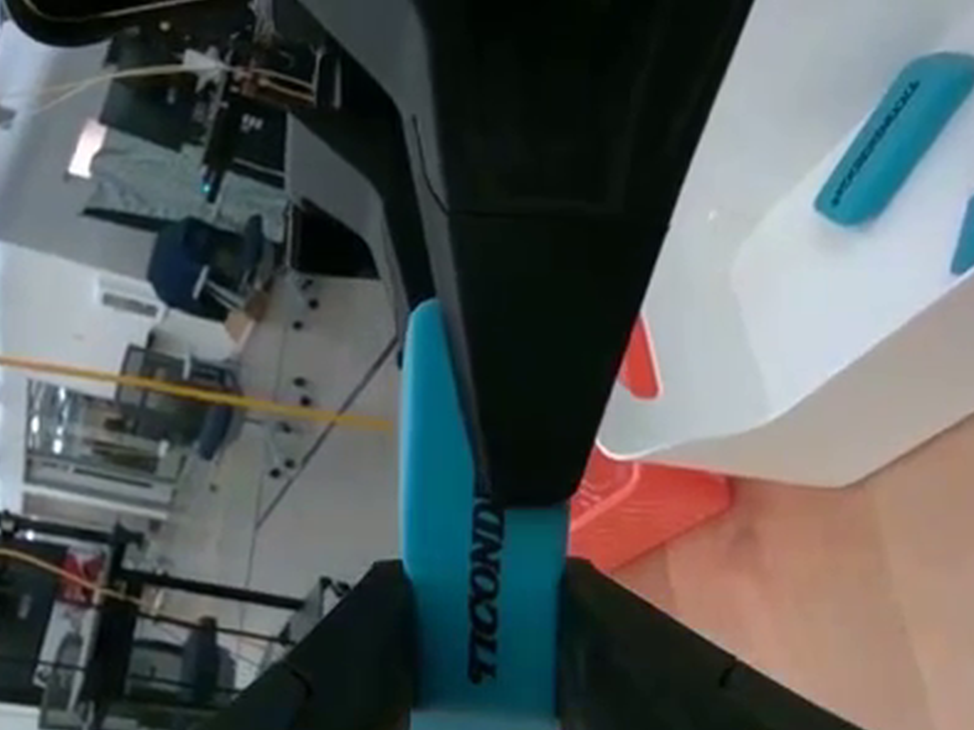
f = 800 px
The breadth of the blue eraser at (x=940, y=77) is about 2.1 centimetres.
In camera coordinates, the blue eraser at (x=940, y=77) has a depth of 24.4 centimetres.
